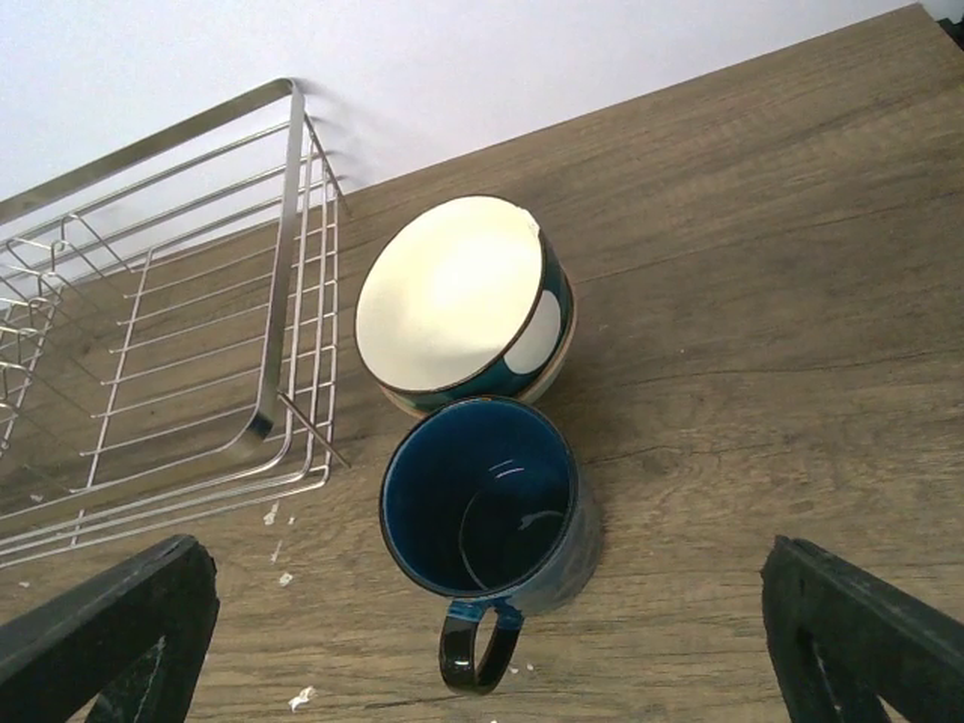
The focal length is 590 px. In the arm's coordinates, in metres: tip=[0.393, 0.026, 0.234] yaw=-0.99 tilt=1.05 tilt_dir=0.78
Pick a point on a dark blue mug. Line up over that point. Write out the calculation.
Dark blue mug: pixel (490, 511)
Where the gripper would land: (641, 684)
Error right in the picture ≈ -0.069 m
Error up in the picture ≈ 0.086 m
Picture right, in the arm's axes = (cos(yaw), sin(yaw)) = (cos(-0.99), sin(-0.99)) = (0.549, -0.836)
Picture up, in the arm's axes = (-sin(yaw), cos(yaw)) = (0.836, 0.549)
Move = error right × picture right + error up × picture up = -0.069 × (0.549, -0.836) + 0.086 × (0.836, 0.549) = (0.034, 0.105) m
Target = tip + move = (0.393, 0.026) + (0.034, 0.105) = (0.427, 0.131) m
Length of the move = √(0.034² + 0.105²) = 0.110 m
Lined up before moving (within 0.02 m)? 0.110 ≥ 0.02, so no
